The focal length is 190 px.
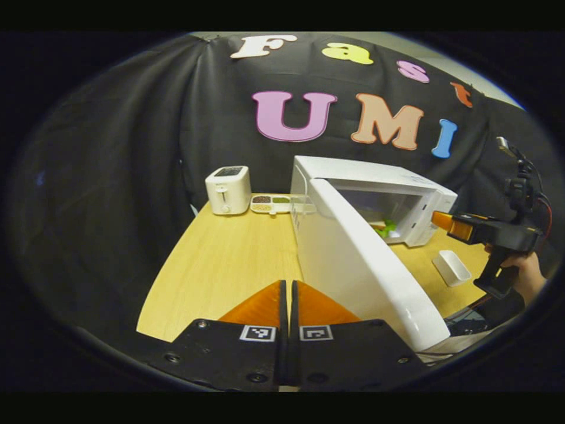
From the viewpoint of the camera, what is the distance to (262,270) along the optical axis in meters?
0.399

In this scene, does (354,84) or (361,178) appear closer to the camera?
(361,178)

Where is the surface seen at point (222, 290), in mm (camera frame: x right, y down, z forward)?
(-121, 178, 334)

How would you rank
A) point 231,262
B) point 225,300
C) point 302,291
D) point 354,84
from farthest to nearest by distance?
point 354,84 > point 231,262 > point 225,300 > point 302,291

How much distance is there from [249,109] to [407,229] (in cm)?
72.5

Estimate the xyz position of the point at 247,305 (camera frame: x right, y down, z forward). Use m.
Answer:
(-0.022, 0.064, 0.100)

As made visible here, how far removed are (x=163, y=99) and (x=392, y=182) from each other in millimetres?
815

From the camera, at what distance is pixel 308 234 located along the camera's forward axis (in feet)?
1.142

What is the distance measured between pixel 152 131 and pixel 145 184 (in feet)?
0.720

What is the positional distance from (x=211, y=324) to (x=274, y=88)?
0.774 meters

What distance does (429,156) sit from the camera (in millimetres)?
675

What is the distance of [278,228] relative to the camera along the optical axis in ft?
1.844

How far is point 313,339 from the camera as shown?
6.1 centimetres

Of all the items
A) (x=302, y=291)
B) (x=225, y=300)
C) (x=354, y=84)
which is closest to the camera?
(x=302, y=291)

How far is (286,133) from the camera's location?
67.6 cm

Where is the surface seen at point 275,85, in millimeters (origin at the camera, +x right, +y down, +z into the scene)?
(-33, -542, 561)

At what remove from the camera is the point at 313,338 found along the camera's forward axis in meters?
0.061

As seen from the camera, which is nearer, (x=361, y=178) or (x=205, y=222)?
(x=361, y=178)

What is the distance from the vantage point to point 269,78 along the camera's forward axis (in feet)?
1.782

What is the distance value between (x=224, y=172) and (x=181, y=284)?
0.429m

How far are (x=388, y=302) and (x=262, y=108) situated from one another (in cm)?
75.1

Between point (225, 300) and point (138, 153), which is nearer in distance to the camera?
point (225, 300)

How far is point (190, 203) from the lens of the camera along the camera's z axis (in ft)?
2.725
